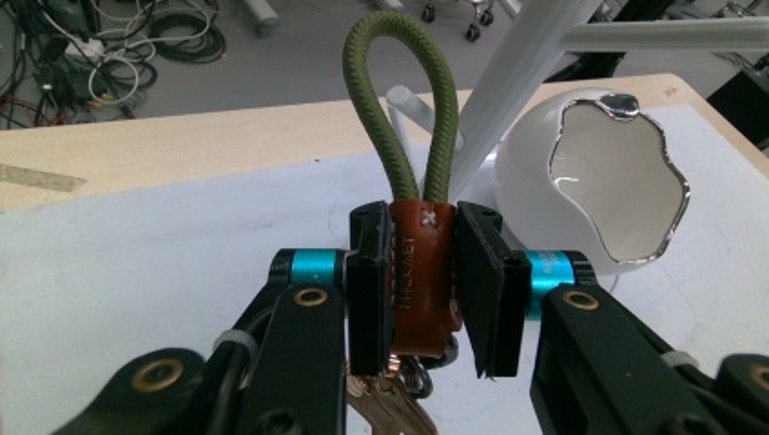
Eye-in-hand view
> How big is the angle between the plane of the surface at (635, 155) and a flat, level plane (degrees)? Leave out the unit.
75
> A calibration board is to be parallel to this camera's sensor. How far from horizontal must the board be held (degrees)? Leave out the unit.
37
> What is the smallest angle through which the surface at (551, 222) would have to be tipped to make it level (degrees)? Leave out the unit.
83
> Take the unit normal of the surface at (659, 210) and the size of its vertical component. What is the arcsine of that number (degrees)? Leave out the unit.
24
